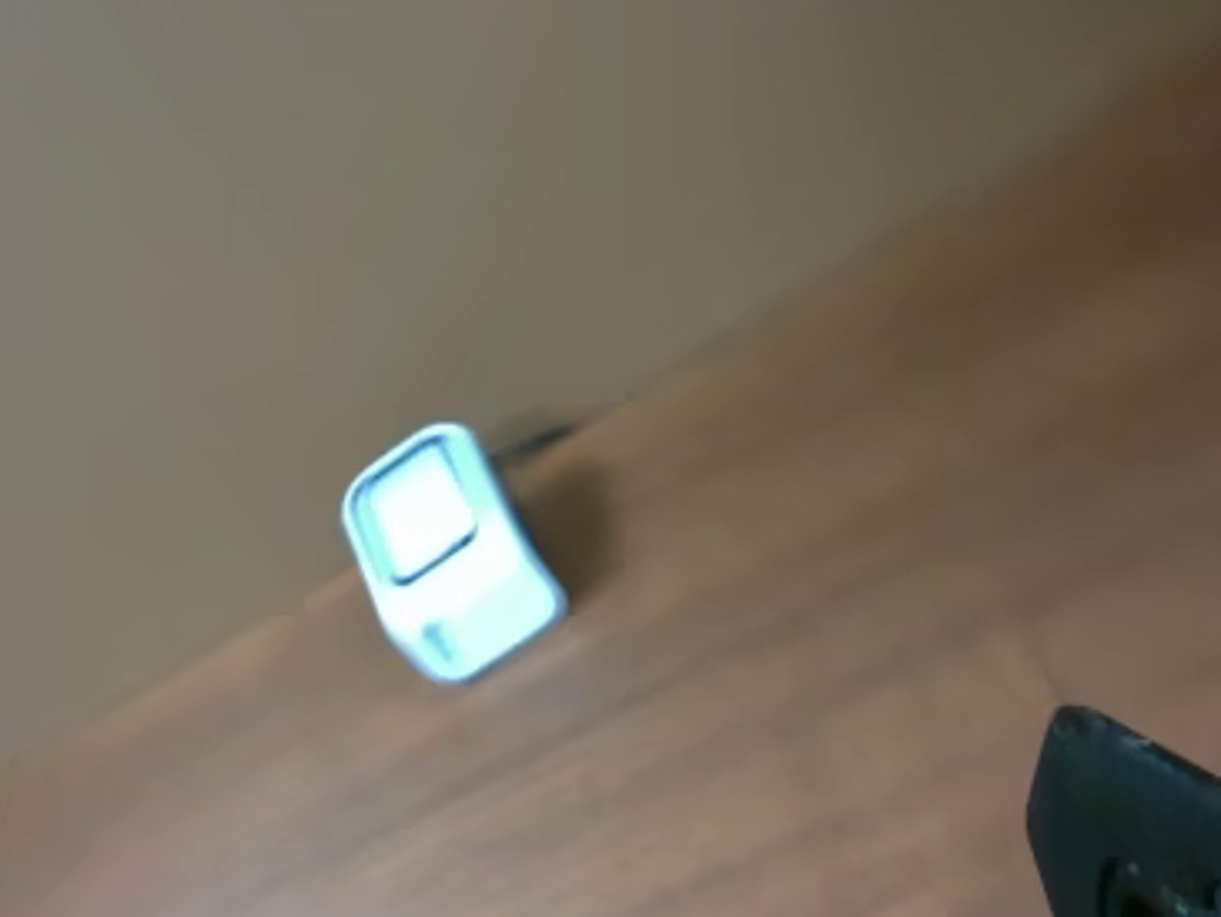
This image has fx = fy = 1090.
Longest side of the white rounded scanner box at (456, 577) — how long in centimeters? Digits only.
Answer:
13.9
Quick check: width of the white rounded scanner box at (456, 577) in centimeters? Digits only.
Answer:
9.4
